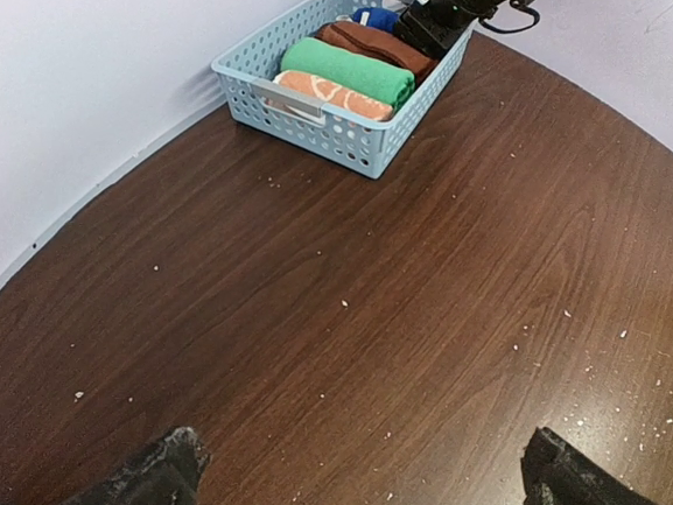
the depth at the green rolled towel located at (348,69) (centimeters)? 37.7 centimetres.
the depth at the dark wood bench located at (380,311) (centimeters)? 32.0 centimetres.
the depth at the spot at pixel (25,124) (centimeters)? 29.2 centimetres.
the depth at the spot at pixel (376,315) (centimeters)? 31.9 centimetres.
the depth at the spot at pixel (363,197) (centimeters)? 37.9 centimetres.
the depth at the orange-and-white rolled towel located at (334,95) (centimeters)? 36.3 centimetres.
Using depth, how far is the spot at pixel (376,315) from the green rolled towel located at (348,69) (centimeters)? 24.9 centimetres.
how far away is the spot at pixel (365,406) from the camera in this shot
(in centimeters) 28.1 centimetres.
